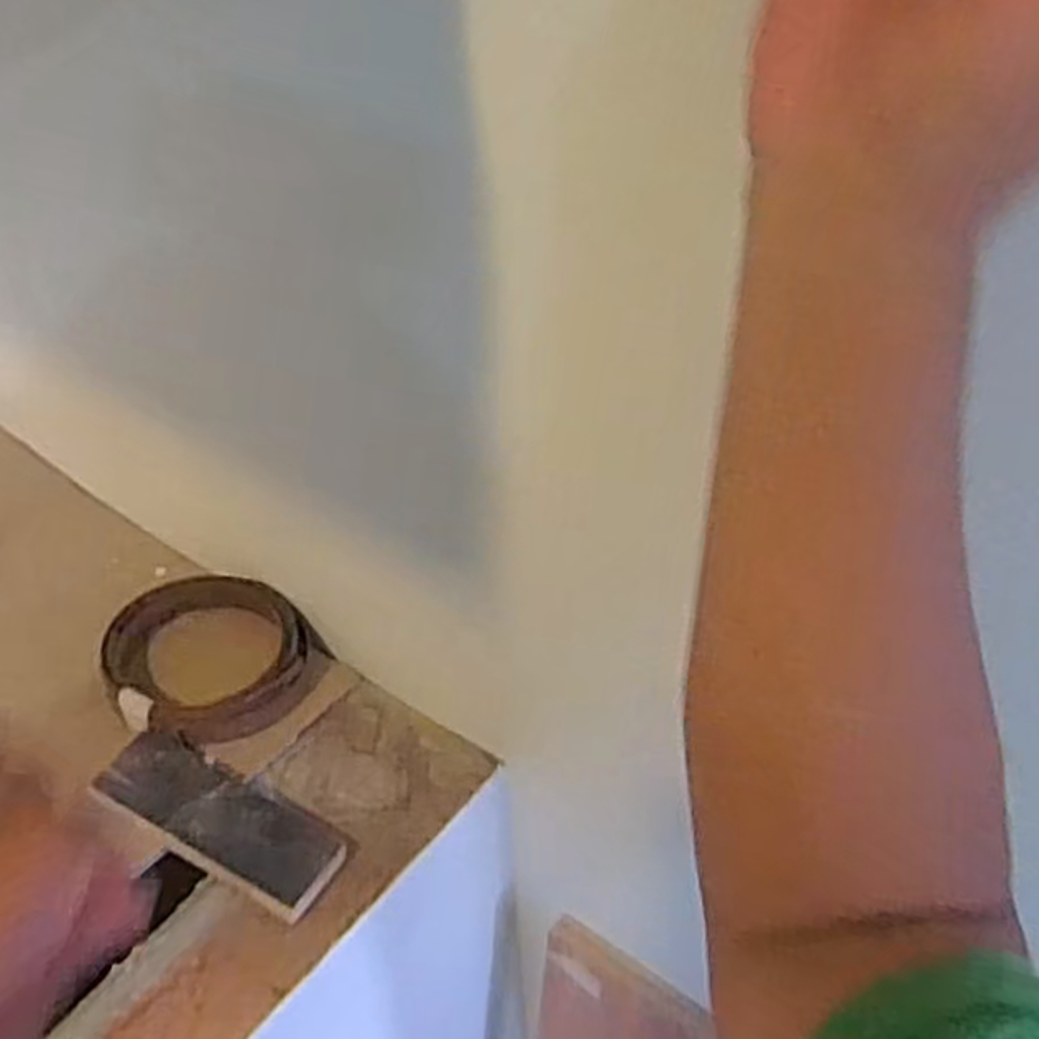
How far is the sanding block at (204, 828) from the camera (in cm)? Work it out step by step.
Edge pixels: (114, 757), (328, 884)
Physical span ≈ 16.8 cm
Span in the image = √((328 - 114)² + (884 - 757)²) = 249 px
Focal length ≈ 1110 px
Distance from the camera = focal length × physical span / span in the image = 1110 × 16.8 / 249 = 74.9 cm
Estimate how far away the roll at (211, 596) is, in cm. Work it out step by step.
Edge pixels: (100, 659), (334, 659)
Physical span ≈ 17.7 cm
Span in the image = 334 - 100 = 234 px
Distance from the camera = focal length × physical span / span in the image = 1110 × 17.7 / 234 = 84.0 cm
